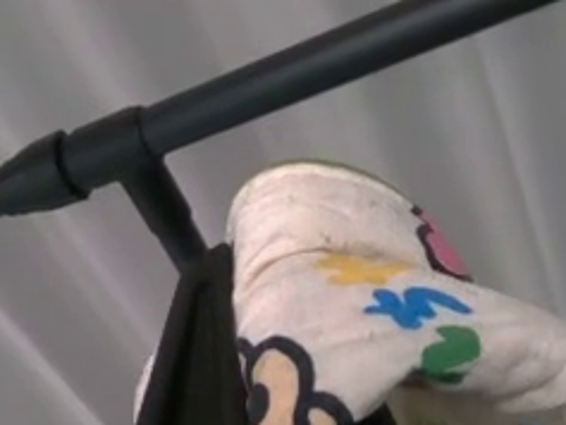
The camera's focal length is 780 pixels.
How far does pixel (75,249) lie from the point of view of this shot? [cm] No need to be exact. ~116 centimeters
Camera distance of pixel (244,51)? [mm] ~993 millimeters
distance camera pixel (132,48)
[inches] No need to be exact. ~38 inches
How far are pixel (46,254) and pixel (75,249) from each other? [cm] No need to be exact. ~5 centimeters
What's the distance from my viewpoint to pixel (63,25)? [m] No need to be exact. ~0.94 meters
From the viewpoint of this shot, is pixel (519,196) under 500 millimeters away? no
